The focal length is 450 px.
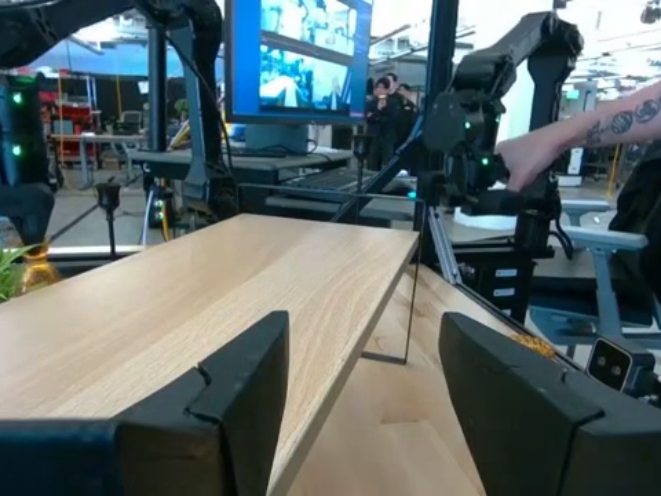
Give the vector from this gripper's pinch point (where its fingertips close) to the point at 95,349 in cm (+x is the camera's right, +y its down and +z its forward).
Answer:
(-11.6, 2.6, 9.0)

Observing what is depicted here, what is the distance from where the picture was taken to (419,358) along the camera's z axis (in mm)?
496

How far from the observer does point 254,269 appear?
1.098 ft

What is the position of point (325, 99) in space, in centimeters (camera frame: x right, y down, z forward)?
(-1.6, -49.2, 148.7)

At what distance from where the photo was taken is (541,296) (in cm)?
160.2

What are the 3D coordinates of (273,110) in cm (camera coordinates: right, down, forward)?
(-16.3, -39.0, 127.1)

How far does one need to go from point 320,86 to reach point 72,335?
4.461 feet

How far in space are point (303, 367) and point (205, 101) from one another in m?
0.578

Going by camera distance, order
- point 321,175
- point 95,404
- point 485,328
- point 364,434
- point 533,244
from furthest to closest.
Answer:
point 321,175 → point 533,244 → point 364,434 → point 95,404 → point 485,328

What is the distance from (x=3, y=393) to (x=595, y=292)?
1.733m

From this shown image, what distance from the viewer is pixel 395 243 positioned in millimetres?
430

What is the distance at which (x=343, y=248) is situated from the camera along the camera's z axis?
1.312ft

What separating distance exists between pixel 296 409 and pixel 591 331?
164.3 centimetres

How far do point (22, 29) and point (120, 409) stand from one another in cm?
51.8

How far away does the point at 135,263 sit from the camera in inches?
12.73

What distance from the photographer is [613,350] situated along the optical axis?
428 millimetres

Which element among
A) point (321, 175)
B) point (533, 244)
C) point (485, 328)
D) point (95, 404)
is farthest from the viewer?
point (321, 175)

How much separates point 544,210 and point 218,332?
2.664ft

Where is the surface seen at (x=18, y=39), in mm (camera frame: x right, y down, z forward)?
(-343, -229, 483)

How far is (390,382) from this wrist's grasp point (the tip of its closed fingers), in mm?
363

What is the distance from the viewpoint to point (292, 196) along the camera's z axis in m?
1.245

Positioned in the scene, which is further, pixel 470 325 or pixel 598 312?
pixel 598 312

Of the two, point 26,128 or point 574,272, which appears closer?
point 26,128

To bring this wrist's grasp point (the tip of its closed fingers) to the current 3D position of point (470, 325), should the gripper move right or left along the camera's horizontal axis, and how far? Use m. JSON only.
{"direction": "right", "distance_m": 0.021}

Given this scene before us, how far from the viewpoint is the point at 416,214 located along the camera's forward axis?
820mm

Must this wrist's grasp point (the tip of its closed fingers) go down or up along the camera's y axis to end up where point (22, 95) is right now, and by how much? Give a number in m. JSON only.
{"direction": "up", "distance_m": 0.191}

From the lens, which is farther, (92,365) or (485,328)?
(92,365)
